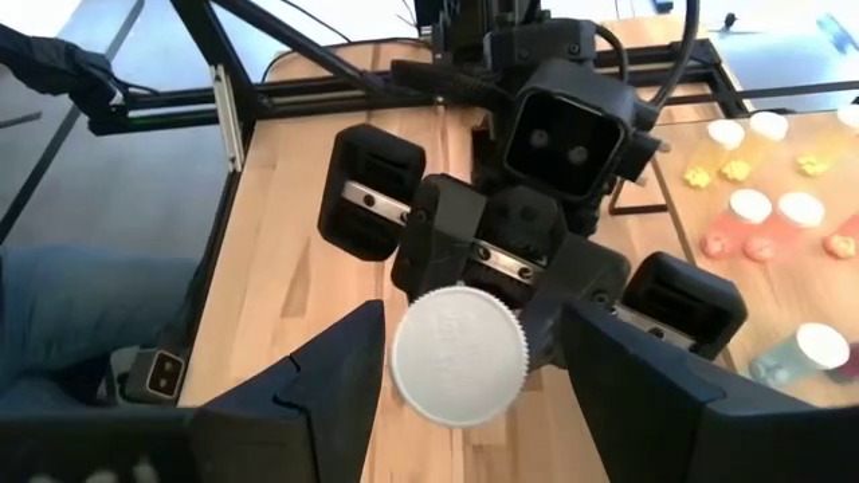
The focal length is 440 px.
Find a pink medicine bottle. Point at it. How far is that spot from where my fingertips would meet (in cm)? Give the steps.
Where the fingertips would meet: pixel (480, 315), depth ≈ 10.9 cm
Pink medicine bottle: pixel (746, 212), depth ≈ 30.7 cm
Forward = object depth − fingertip depth = 30.7 − 10.9 = 19.8 cm
Right of the fingertips ≈ 21.0 cm
Down from the fingertips ≈ -3.9 cm
Total distance = √(forward² + right² + down²) = √(19.8² + 21.0² + (-3.9)²) = 29.1 cm
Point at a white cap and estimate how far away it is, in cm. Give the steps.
Location: (458, 348)
Opposite edges: (429, 417), (491, 295)
Span in pixels = √((491 − 429)² + (417 − 295)²) = 137 px
True span ≈ 2.9 cm
Depth = focal length × true span ÷ span in pixels = 440 × 2.9 ÷ 137 = 9.3 cm
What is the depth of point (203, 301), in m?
0.54
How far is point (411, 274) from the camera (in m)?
0.19
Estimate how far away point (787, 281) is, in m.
0.34
